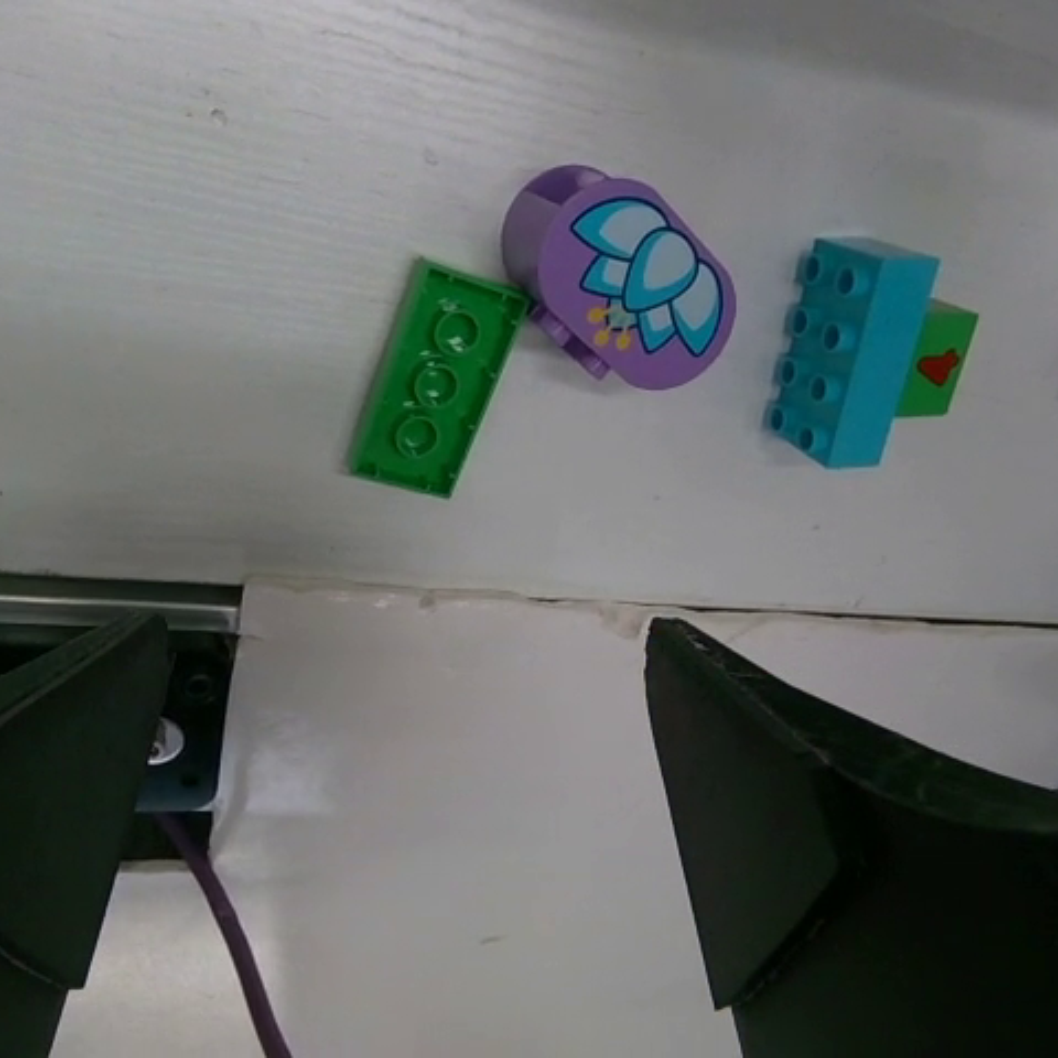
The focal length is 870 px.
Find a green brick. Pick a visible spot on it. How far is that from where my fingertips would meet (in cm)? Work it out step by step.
Where the fingertips would meet: pixel (401, 634), depth ≈ 14.9 cm
Green brick: pixel (457, 320), depth ≈ 24.1 cm
Forward = object depth - fingertip depth = 24.1 - 14.9 = 9.2 cm
Right of the fingertips ≈ 1.2 cm
Down from the fingertips ≈ -7.7 cm
Total distance = sqrt(forward^2 + right^2 + down^2) = sqrt(9.2^2 + 1.2^2 + (-7.7)^2) = 12.1 cm
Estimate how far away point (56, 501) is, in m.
0.248
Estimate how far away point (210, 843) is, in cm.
32.0
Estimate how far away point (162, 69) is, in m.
0.203
